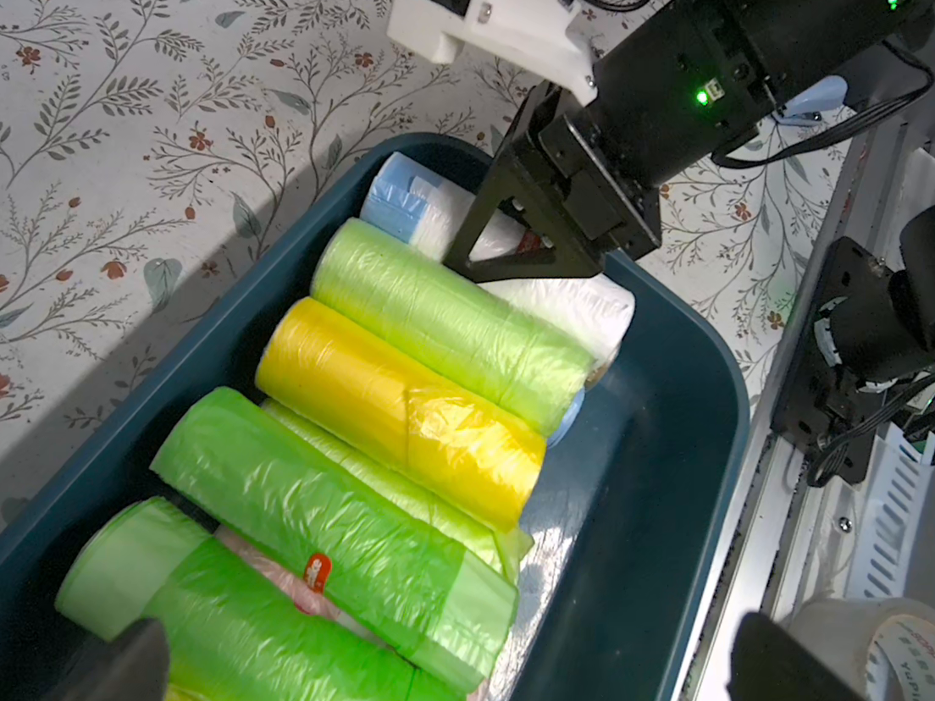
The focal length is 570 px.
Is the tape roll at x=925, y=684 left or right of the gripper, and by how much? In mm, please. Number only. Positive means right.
279
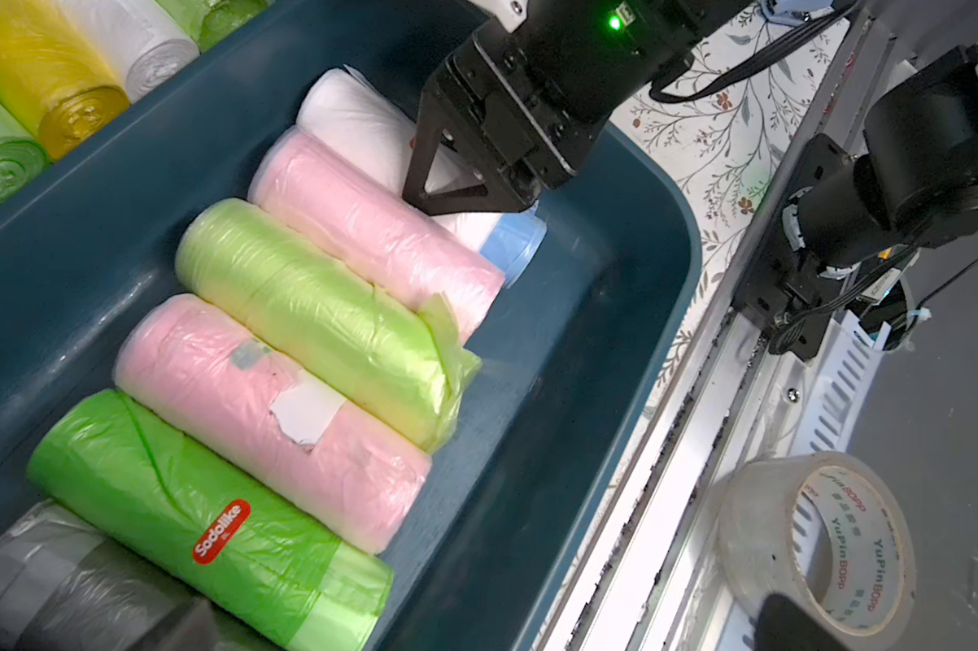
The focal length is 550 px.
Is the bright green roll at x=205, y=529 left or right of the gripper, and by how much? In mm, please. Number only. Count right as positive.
-106
